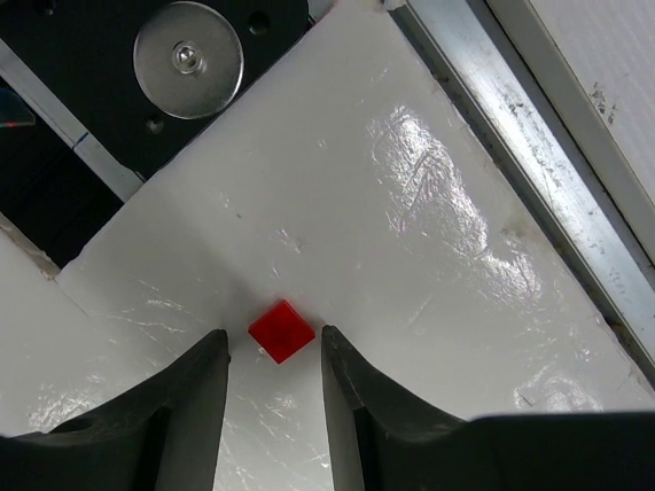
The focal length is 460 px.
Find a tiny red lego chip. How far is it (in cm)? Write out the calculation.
Position in the image: (282, 330)
Edges: (264, 312), (299, 350)
Size in the image = √((299 − 264)² + (350 − 312)²) = 52 px
Real size ≈ 1.8 cm
Distance from the camera = focal length × real size / size in the image = 460 × 1.8 / 52 = 15.9 cm
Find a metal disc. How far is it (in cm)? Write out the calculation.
Position in the image: (188, 43)
Edges: (133, 60), (243, 60)
Size in the image = 243 − 133 = 110 px
Real size ≈ 3.0 cm
Distance from the camera = focal length × real size / size in the image = 460 × 3.0 / 110 = 12.5 cm
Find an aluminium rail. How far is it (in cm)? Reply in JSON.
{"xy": [519, 103], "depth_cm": 15.7}
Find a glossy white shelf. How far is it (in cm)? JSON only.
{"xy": [403, 231], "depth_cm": 14.6}
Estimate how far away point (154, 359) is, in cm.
15.6
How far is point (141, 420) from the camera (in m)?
0.075
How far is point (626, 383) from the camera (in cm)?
16.8
